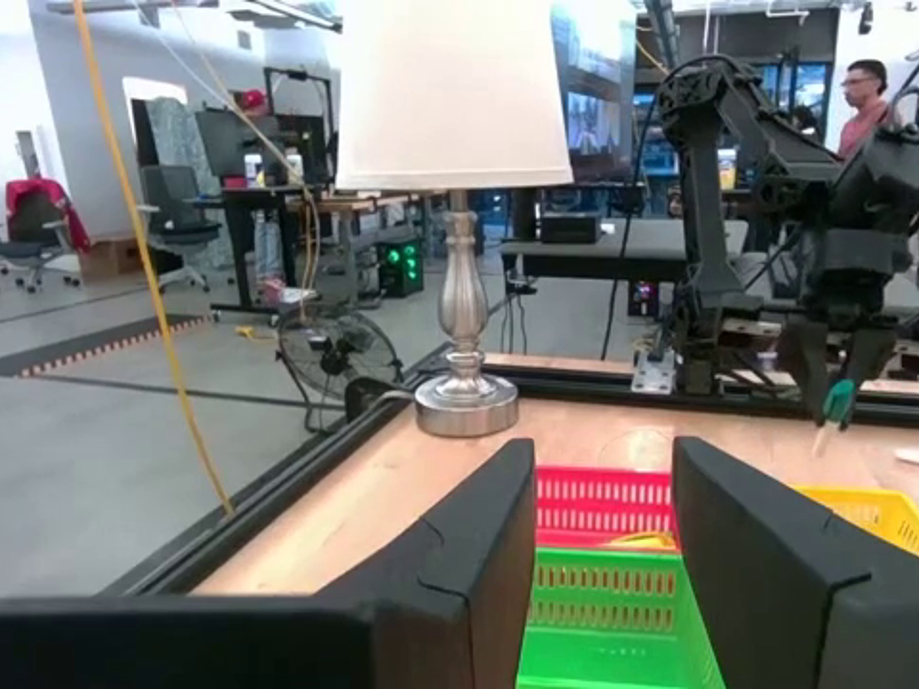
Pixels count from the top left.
For a narrow frame that holds only half the photo, right or left, which half should go in so the part of the red basket at pixel (604, 506) is excluded? left
After the wrist spins the camera 360 degrees about its viewing axis, where does the green basket at pixel (617, 634) appear, left or right? right
Suppose the lens faces south horizontally: is the green basket at pixel (617, 634) more to the east or west of the image centre? west
